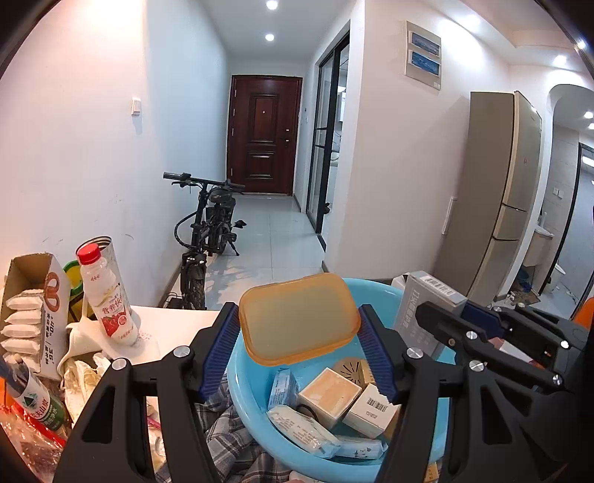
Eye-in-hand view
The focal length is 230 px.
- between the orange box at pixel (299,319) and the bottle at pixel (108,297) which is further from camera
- the bottle
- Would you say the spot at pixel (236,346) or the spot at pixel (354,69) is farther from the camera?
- the spot at pixel (354,69)
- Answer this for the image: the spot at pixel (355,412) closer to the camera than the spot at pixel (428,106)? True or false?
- true
